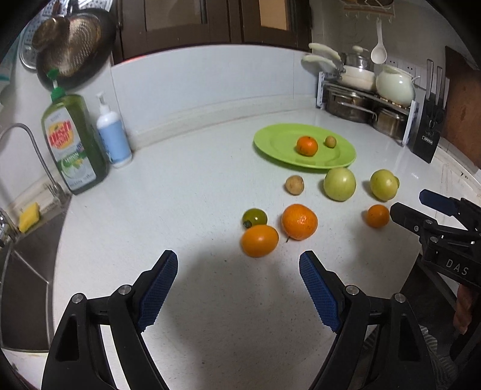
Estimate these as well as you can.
> Teleop here, how wide is the small brown fruit near 294,183 so I can set the jaws? (Unit: centimetres) Digits only.
2.7
> Would you say the small brown fruit near 294,183 or the lime-green oval plate is farther from the camera?
lime-green oval plate
